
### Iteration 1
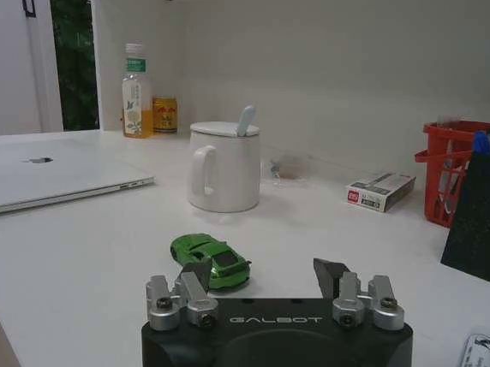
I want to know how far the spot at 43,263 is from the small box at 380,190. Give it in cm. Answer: 39.3 centimeters.
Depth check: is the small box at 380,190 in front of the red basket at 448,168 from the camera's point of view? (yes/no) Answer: No.

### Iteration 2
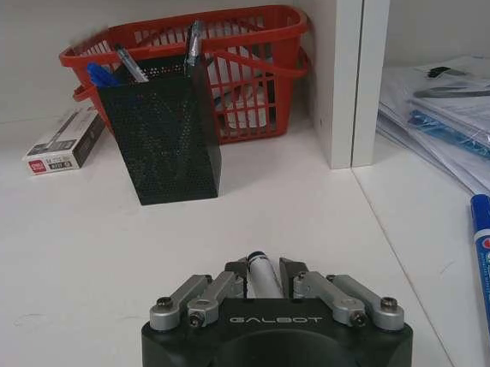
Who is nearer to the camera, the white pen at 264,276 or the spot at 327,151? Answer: The white pen at 264,276.
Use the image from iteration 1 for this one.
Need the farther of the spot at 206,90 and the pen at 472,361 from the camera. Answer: The spot at 206,90.

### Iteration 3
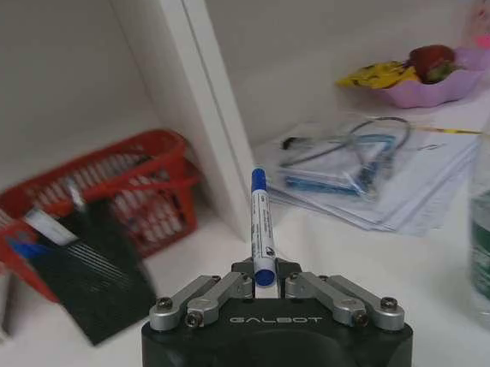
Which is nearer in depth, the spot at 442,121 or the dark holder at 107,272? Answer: The dark holder at 107,272.
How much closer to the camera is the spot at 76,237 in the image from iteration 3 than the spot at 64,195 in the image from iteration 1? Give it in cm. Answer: 11.8 centimeters.

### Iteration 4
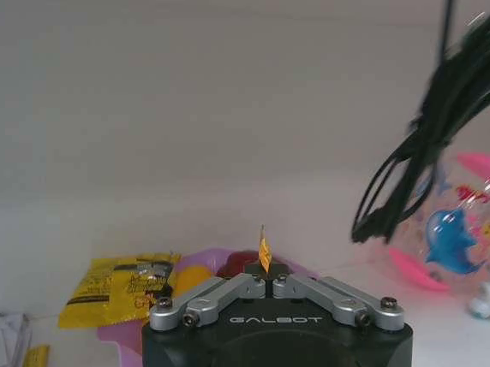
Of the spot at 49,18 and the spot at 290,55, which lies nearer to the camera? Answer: The spot at 49,18.
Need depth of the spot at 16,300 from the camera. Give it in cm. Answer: 35.8 centimeters.
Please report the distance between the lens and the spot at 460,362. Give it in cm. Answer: 31.0 centimeters.
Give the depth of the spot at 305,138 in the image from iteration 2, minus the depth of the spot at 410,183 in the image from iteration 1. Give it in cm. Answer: -14.0 centimeters.
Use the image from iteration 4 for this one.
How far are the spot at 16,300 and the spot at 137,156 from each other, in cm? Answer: 20.4 centimeters.
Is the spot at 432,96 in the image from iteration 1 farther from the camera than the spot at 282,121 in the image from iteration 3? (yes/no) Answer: No.
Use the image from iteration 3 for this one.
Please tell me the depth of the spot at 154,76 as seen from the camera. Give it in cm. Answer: 42.3 centimeters.
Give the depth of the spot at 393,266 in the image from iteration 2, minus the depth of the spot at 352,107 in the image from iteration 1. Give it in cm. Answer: -41.0 centimeters.
